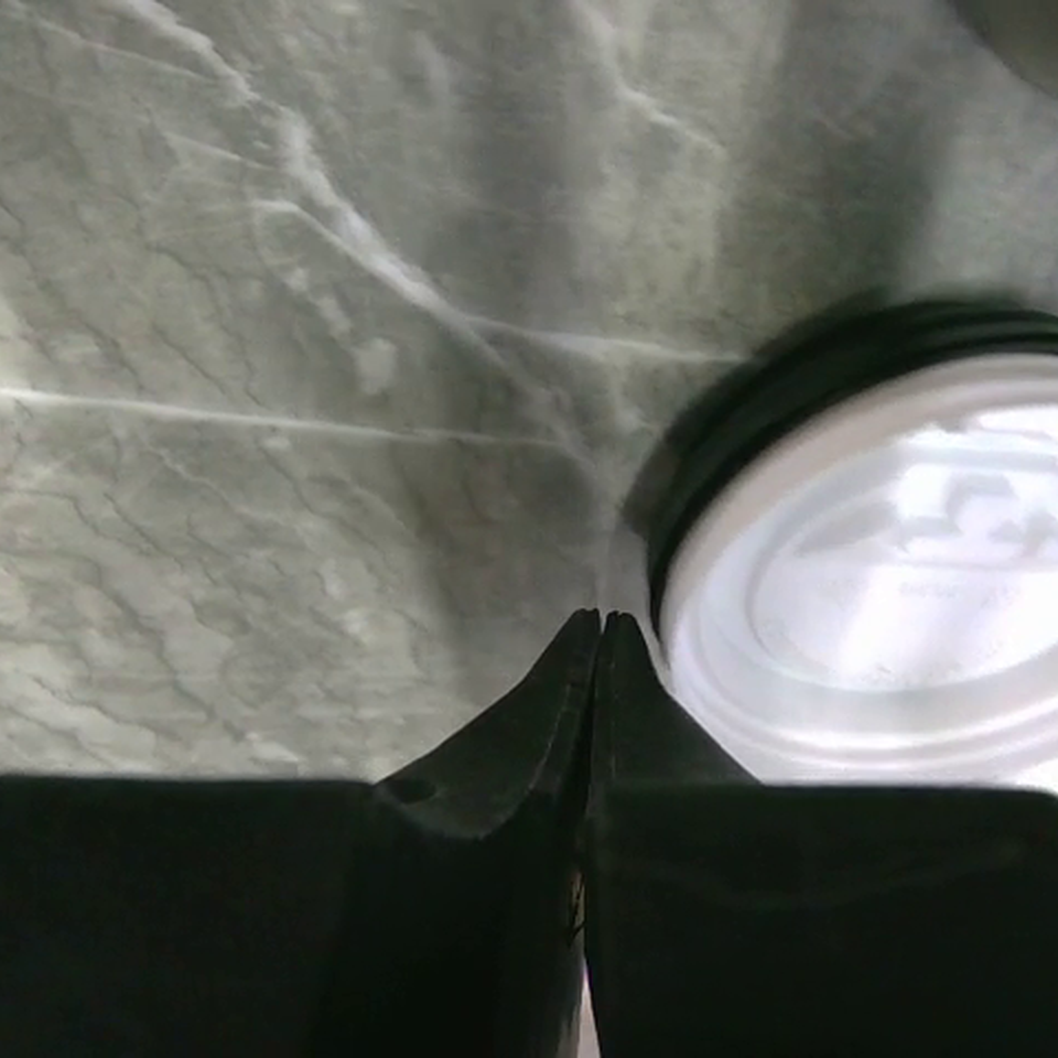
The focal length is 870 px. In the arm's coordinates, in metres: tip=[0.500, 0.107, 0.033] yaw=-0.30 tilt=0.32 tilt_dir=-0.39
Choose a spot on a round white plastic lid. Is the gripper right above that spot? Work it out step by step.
Round white plastic lid: at (979, 574)
Spot straight below the gripper: (574, 555)
Error right in the picture ≈ 0.074 m
Error up in the picture ≈ -0.009 m
Picture right, in the arm's axes = (cos(yaw), sin(yaw)) = (cos(-0.30), sin(-0.30)) = (0.955, -0.296)
Picture up, in the arm's axes = (-sin(yaw), cos(yaw)) = (0.296, 0.955)
Move = error right · picture right + error up · picture up = 0.074 · (0.955, -0.296) + (-0.009) · (0.296, 0.955) = (0.068, -0.030) m
Target = tip + move = (0.500, 0.107) + (0.068, -0.030) = (0.568, 0.077) m
Length of the move = √(0.068² + (-0.030)²) = 0.074 m
Lined up (within 0.02 m)? 0.074 ≥ 0.02, so no
